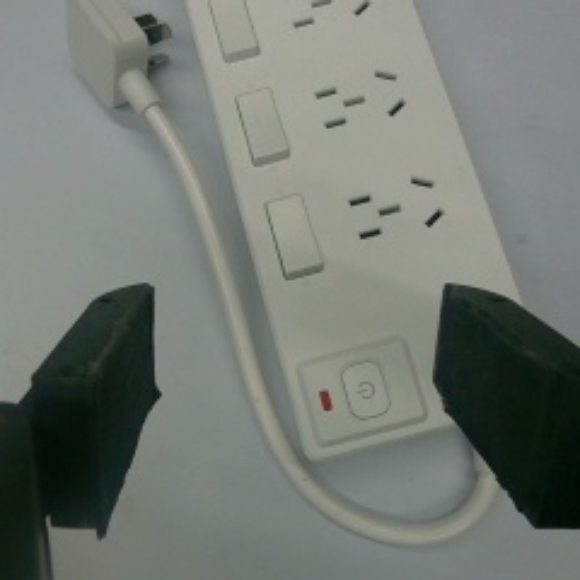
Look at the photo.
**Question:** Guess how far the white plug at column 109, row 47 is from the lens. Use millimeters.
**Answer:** About 193 millimeters.

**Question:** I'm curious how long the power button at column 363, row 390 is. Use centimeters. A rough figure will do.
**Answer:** Somewhere around 2 centimeters.

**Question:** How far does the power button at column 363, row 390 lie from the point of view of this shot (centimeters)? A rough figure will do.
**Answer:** The camera is 17 centimeters from the power button at column 363, row 390.

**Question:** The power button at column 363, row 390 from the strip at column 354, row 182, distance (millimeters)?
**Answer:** I get 73 millimeters.

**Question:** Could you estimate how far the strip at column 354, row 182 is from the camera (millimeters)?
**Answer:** That's 189 millimeters.

